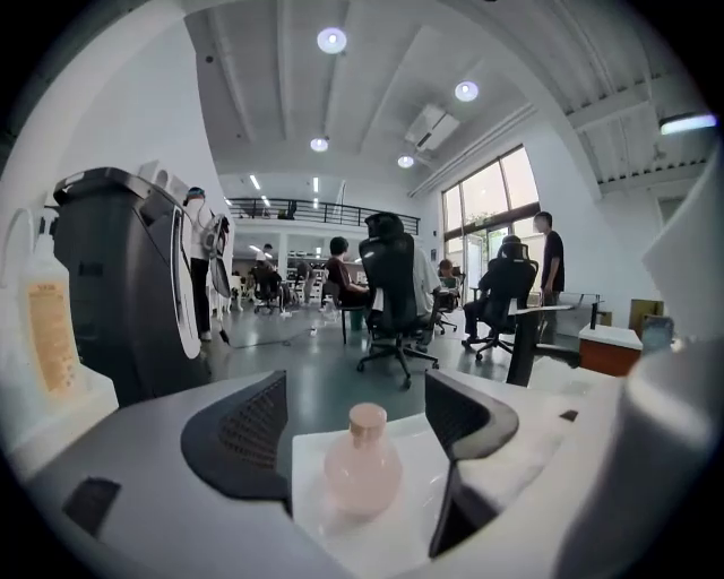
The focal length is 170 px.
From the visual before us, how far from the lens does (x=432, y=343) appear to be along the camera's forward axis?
78.64 inches

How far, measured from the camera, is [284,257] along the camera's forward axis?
5.47 metres

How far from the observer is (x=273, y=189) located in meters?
6.30

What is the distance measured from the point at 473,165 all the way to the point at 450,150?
0.87m

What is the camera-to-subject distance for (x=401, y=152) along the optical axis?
526.6 centimetres

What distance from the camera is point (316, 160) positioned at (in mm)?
5351

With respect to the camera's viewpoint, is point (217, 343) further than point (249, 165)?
No

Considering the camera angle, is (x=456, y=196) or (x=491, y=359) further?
(x=456, y=196)

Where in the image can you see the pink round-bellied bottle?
[362,464]

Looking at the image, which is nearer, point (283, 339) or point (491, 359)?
point (491, 359)

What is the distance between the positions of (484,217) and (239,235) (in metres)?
8.23

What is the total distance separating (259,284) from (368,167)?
19.161 feet

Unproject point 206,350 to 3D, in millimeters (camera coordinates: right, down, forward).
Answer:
(-1487, 582, 1269)

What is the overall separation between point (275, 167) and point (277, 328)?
19.887 ft

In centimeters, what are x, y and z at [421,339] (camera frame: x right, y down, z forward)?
(65.2, 53.6, 173.3)

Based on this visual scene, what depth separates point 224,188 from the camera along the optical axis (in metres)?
5.61

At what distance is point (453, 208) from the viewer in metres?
5.38

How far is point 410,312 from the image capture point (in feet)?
3.69
